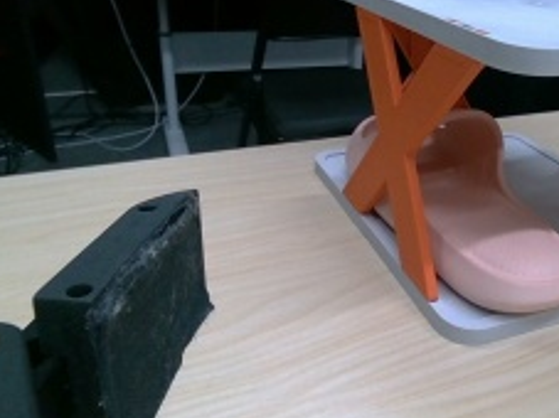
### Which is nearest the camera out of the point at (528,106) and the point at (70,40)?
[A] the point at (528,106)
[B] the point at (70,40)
A

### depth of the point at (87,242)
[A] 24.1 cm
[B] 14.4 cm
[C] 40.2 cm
C

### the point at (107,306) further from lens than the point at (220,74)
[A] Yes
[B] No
B

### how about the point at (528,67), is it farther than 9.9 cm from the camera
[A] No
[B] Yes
B

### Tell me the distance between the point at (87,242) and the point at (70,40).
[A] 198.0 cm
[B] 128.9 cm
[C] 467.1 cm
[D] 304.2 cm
A

